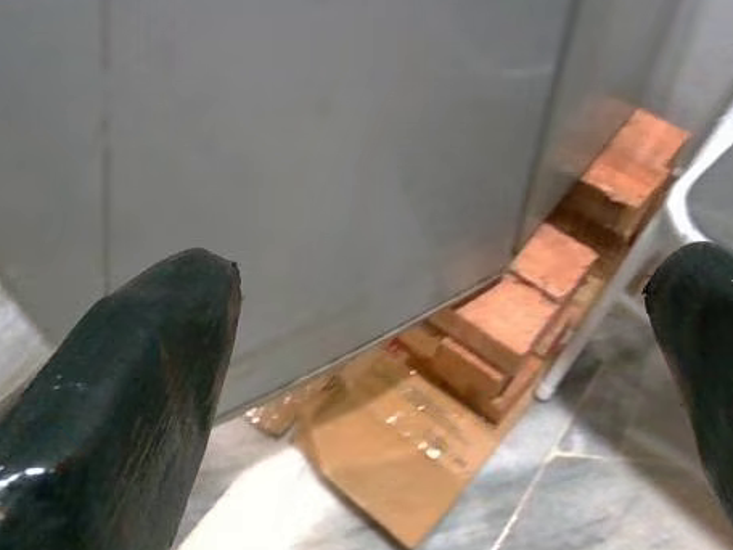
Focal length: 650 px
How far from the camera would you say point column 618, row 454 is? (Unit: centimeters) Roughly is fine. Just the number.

84

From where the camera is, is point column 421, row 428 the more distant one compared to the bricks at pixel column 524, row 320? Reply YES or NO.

YES

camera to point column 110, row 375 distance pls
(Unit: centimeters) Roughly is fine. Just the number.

7

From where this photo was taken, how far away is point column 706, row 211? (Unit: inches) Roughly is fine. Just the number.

22

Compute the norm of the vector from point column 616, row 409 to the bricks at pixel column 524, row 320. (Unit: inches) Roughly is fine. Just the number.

9

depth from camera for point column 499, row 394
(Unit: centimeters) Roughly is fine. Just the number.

82

